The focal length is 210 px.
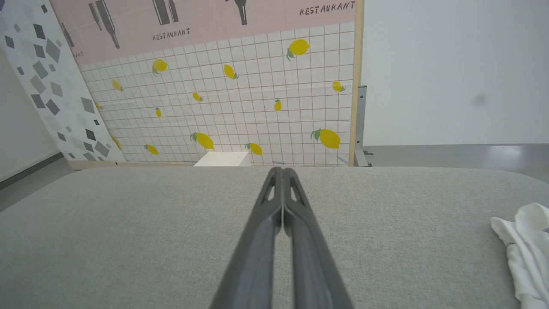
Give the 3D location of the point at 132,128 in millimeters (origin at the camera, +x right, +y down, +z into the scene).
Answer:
(-758, -134, 1114)

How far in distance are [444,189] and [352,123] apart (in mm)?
544

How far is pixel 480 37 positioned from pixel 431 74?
19.7 cm

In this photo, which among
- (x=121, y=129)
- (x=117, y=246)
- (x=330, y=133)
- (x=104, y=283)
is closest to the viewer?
(x=104, y=283)

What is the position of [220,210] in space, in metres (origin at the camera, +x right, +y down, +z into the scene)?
(-0.082, 0.086, 0.321)

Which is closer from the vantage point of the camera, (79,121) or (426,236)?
(426,236)

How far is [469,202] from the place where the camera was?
0.936 feet

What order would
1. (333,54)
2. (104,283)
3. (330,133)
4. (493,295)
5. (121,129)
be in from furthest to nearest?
(121,129) → (330,133) → (333,54) → (104,283) → (493,295)

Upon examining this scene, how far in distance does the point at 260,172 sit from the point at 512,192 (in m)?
0.401

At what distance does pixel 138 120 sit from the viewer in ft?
3.544

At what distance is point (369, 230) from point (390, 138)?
888 mm

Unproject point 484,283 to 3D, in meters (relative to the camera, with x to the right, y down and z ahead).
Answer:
(0.197, 0.122, 0.187)

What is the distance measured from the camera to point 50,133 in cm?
129.6

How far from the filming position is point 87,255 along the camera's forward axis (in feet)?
0.876

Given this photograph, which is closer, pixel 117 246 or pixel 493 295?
pixel 493 295

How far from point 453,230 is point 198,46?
3.051 ft

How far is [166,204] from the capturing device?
351 millimetres

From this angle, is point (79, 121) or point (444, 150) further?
point (79, 121)

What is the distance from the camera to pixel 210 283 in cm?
21.6

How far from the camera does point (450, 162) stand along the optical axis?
3.184ft

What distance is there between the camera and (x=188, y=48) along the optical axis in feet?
2.754

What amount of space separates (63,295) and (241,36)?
0.820 metres

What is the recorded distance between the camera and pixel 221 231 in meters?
0.280
